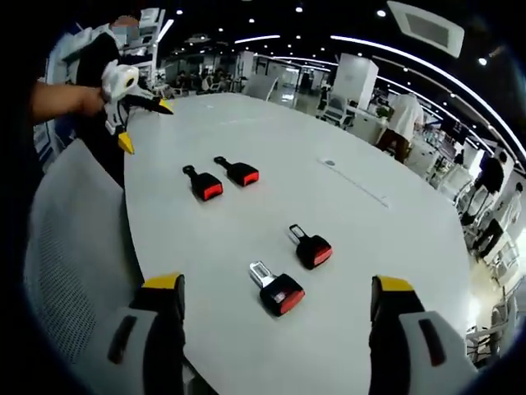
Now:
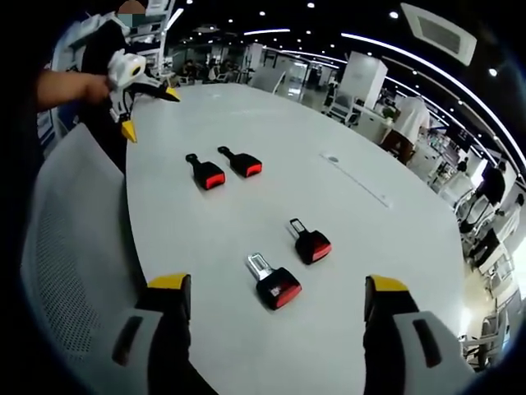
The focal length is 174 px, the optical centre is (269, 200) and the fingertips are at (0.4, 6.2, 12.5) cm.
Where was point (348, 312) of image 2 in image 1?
[353, 313]
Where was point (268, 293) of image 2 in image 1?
[271, 300]
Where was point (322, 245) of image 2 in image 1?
[323, 249]
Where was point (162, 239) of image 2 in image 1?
[163, 252]
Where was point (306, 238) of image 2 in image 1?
[306, 243]
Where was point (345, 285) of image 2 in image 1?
[349, 287]
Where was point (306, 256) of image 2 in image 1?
[308, 261]
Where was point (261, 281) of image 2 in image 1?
[264, 289]
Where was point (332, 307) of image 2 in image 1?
[337, 309]
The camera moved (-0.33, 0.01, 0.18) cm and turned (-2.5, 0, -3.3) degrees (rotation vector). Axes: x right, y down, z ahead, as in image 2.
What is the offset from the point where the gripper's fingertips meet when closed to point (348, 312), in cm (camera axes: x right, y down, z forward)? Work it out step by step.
In image 1: (353, 313)
Lens distortion: too large to triangulate
Depth by eye ≈ 21.2 cm
Right of the camera ≈ 12.5 cm
Down from the camera ≈ 17.7 cm
Offset = (right, down, depth) − fingertips = (12.5, 17.7, 21.2) − (0.4, 6.2, 12.5) = (12.1, 11.5, 8.7) cm
Between the fingers? no
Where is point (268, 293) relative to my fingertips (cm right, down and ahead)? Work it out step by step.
In image 1: (271, 300)
Lens distortion: too large to triangulate
Depth by eye ≈ 20.0 cm
Right of the camera ≈ -0.1 cm
Down from the camera ≈ 11.9 cm
Offset = (right, down, depth) − fingertips = (-0.1, 11.9, 20.0) − (0.4, 6.2, 12.5) = (-0.5, 5.7, 7.5) cm
Between the fingers? no
